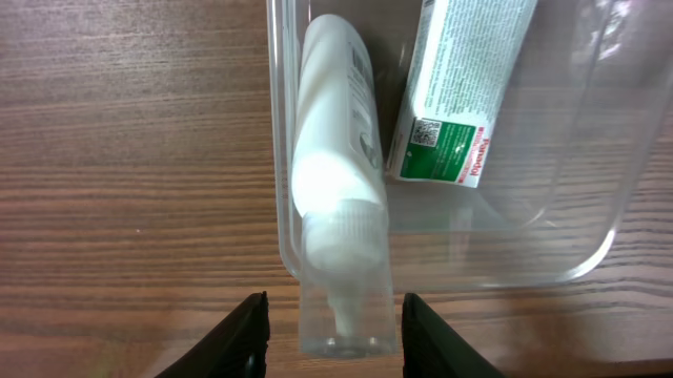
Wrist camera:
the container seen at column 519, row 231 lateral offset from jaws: 5.2 in right
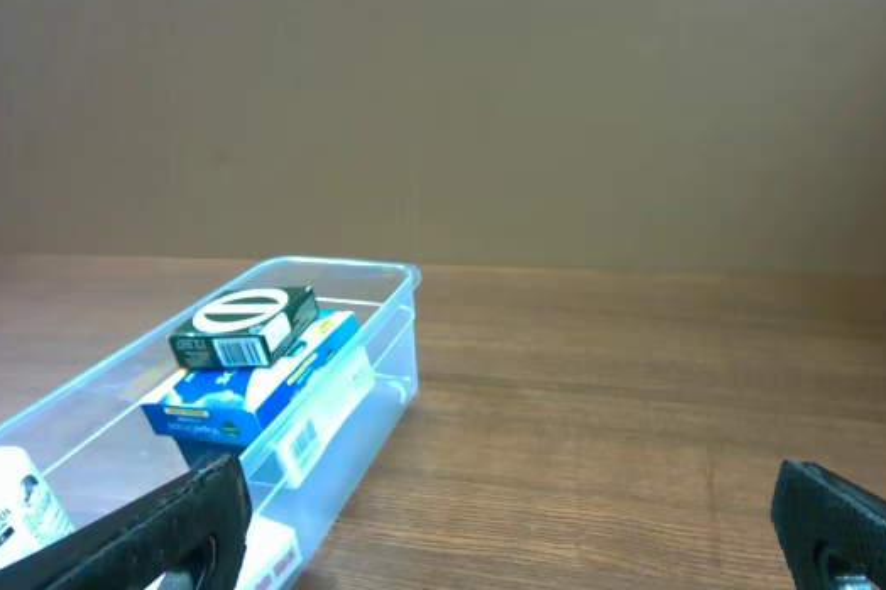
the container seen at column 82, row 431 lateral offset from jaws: 9.2 in left
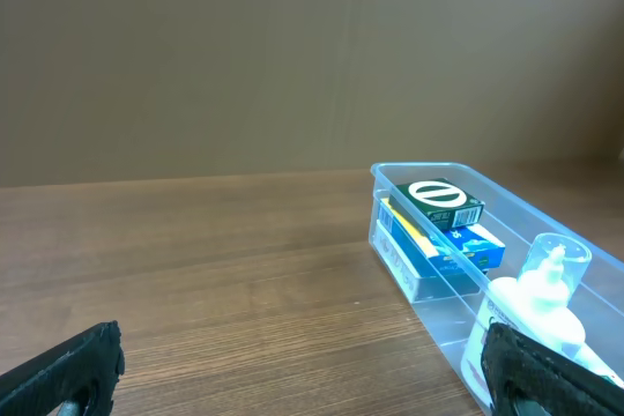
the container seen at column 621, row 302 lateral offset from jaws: 9.9 in right
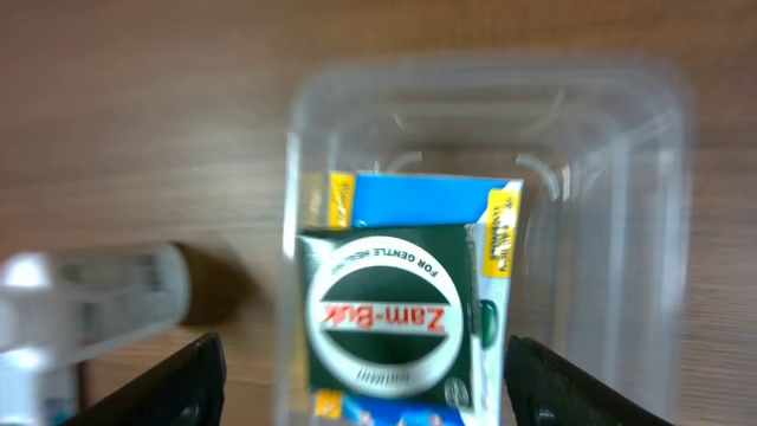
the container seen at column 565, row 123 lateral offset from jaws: 4.2 in right
